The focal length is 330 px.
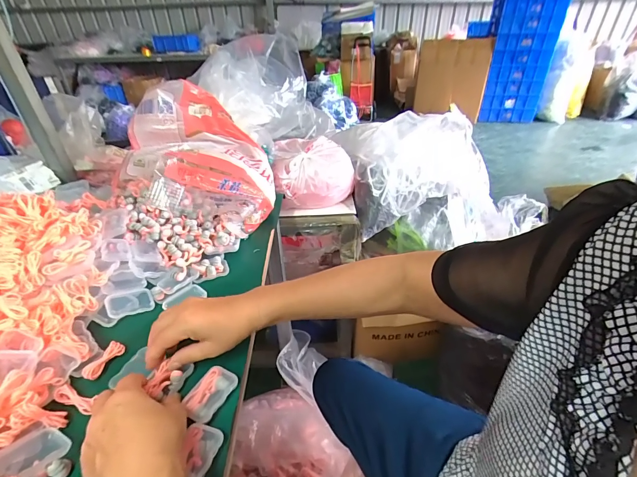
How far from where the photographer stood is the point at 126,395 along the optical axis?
274mm

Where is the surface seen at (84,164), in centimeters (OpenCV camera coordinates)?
(-52.4, -16.5, 72.7)

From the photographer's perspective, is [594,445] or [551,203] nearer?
[594,445]

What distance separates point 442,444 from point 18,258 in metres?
0.59

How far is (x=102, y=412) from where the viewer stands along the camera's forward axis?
266 millimetres

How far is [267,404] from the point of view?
846 mm

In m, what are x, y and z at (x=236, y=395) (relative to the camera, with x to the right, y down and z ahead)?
(-0.087, 0.166, 0.345)

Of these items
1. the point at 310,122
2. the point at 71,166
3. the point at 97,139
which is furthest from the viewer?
the point at 310,122

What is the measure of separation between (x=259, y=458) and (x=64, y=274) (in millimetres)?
573

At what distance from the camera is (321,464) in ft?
2.35

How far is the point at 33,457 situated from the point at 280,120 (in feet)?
2.96

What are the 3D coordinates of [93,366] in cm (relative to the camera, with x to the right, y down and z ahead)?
(-25.4, 14.5, 36.8)

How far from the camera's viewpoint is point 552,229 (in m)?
0.26

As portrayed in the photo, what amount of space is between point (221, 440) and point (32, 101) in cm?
72.3

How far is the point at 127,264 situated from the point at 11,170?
1.512 ft

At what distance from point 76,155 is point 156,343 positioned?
622 mm

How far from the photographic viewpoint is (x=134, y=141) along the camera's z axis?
0.63 metres

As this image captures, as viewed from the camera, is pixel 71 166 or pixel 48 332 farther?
pixel 71 166

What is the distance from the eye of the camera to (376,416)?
1.597 ft

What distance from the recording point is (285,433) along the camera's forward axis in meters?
0.76

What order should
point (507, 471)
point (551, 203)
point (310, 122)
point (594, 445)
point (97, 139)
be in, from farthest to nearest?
1. point (551, 203)
2. point (310, 122)
3. point (97, 139)
4. point (507, 471)
5. point (594, 445)

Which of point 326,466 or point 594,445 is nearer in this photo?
point 594,445

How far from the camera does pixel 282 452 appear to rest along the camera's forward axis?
735mm
